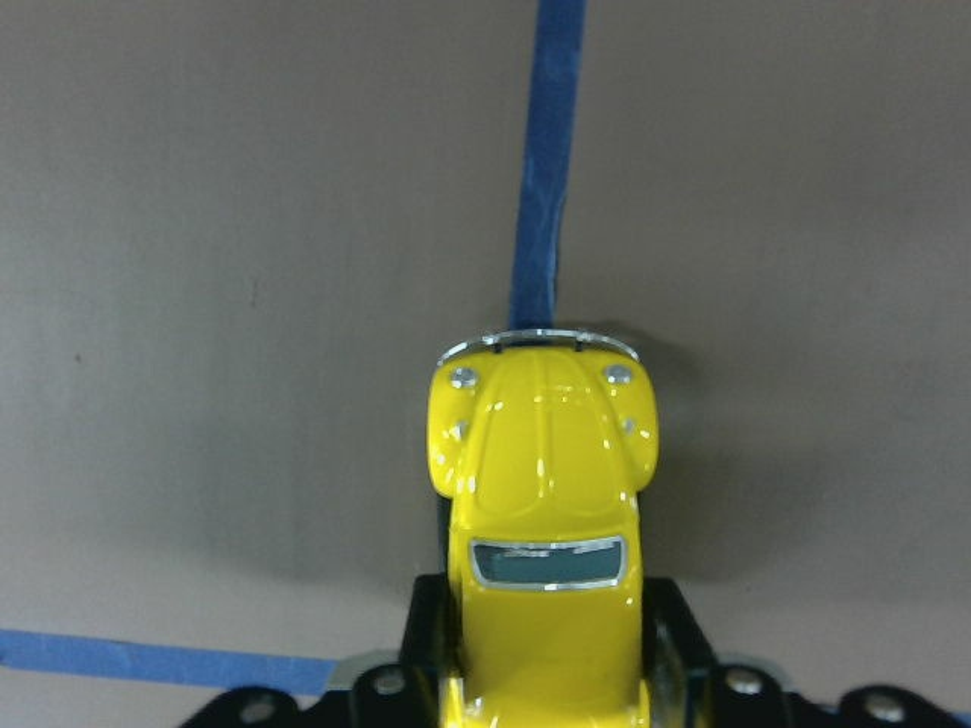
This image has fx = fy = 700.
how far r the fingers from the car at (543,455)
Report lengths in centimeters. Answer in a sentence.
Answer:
The straight-line distance between the gripper tips and the car at (543,455) is 4.6 centimeters.
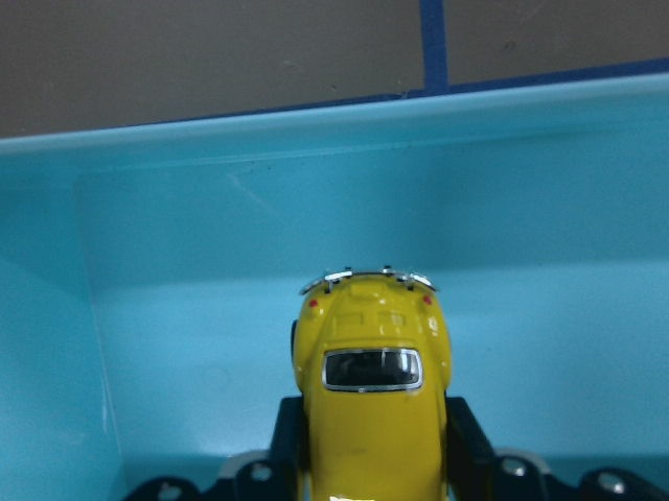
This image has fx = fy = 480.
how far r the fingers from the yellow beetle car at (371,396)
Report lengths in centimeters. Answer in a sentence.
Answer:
The straight-line distance between the gripper tips and the yellow beetle car at (371,396) is 3.6 centimeters.
